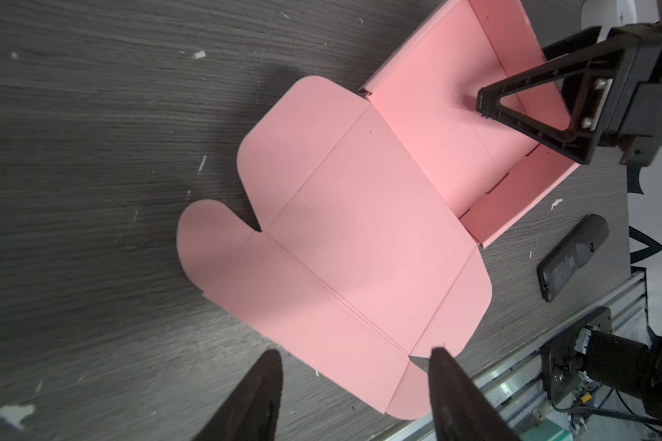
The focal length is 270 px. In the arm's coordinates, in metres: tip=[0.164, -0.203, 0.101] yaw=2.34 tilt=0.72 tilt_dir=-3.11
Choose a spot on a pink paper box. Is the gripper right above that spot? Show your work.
Pink paper box: pixel (360, 279)
Where the gripper would land: (286, 310)
Error right in the image ~ 0.047 m
Error up in the image ~ 0.013 m
Image right, in the arm's axes = (cos(yaw), sin(yaw)) = (cos(2.34), sin(2.34)) = (-0.696, 0.718)
Image up, in the arm's axes = (-sin(yaw), cos(yaw)) = (-0.718, -0.696)
Move = error right * image right + error up * image up = 0.047 * (-0.696, 0.718) + 0.013 * (-0.718, -0.696) = (-0.042, 0.025) m
New position = tip + move = (0.164, -0.203) + (-0.042, 0.025) = (0.122, -0.178) m
Length of the move = sqrt((-0.042)**2 + 0.025**2) = 0.049 m
Lined up (within 0.02 m)? 0.049 >= 0.02, so no
